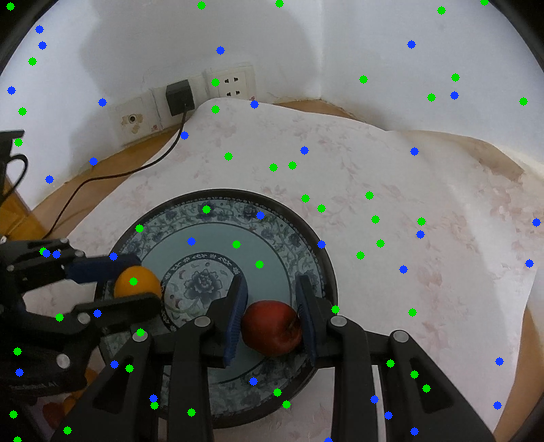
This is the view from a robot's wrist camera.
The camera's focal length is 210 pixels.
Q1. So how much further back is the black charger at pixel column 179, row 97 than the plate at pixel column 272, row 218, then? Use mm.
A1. 70 mm.

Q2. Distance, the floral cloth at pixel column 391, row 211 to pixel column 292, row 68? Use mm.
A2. 338 mm.

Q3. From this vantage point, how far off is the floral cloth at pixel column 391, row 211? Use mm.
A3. 179 mm.

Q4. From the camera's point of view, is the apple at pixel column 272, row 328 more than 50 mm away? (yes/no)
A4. Yes.

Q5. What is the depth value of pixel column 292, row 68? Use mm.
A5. 319 mm.

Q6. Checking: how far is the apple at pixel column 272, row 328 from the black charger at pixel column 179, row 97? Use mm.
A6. 303 mm.

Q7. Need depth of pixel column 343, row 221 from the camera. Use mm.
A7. 173 mm.

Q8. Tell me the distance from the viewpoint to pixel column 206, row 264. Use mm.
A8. 148 mm.

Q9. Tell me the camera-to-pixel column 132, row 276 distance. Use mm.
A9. 111 mm.

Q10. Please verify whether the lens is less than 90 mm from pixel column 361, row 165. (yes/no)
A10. No.

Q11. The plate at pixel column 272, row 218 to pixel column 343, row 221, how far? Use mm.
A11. 63 mm.

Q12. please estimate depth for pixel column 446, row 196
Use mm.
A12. 187 mm.

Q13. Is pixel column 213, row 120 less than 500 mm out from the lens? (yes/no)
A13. Yes.

